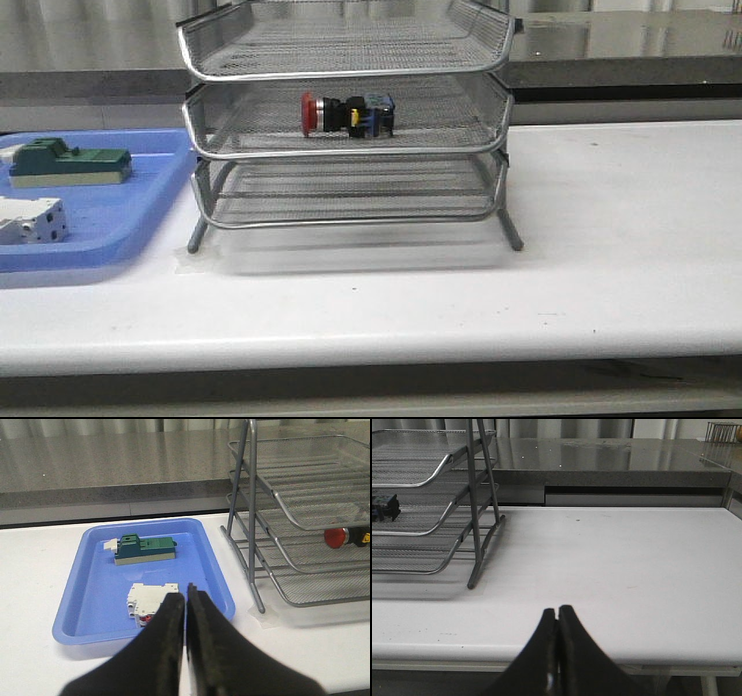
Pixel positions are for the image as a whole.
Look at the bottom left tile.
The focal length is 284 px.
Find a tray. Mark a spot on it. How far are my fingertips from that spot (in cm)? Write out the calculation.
Where the fingertips would meet: pixel (184, 626), depth ≈ 11.6 cm
Tray: pixel (86, 609), depth ≈ 45.9 cm
Ahead = object depth - fingertip depth = 45.9 - 11.6 = 34.3 cm
Right of the fingertips ≈ -15.8 cm
Down from the fingertips ≈ 7.0 cm
Distance = sqrt(ahead^2 + right^2 + down^2) = sqrt(34.3^2 + (-15.8)^2 + 7.0^2) = 38.4 cm
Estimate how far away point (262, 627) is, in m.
0.426
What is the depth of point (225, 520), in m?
0.704
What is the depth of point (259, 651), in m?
0.070
